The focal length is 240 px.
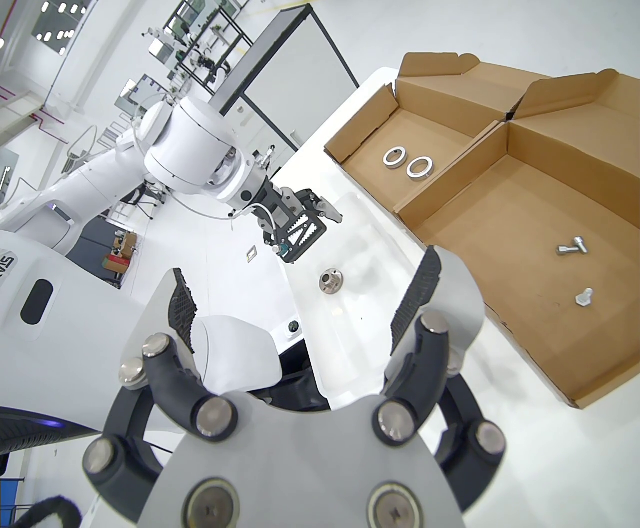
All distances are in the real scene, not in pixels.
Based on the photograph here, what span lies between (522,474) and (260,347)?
18.73 inches

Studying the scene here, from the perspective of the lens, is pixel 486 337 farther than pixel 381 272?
No

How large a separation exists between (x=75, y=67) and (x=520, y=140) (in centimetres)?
752.1

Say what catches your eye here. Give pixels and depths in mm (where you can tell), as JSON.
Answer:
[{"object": "flange", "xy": [331, 280], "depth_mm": 497}, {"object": "bolt", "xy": [567, 250]}]

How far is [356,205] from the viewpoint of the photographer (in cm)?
55.6

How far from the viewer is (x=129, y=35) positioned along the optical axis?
14.719 feet

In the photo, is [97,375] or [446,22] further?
[446,22]

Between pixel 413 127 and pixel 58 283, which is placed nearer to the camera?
pixel 58 283

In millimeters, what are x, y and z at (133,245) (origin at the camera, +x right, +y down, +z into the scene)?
(-3943, -224, 5555)

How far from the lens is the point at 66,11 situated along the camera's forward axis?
3.934 metres

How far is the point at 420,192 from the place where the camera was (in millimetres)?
384

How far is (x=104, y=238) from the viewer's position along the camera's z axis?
5.109m

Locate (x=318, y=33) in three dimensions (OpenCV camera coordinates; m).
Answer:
(0.056, -0.807, 0.829)

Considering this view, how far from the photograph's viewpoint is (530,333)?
0.274 meters

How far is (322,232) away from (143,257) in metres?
5.616

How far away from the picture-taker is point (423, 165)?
18.72 inches

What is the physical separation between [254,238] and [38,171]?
574.1 cm

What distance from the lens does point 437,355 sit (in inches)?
2.59
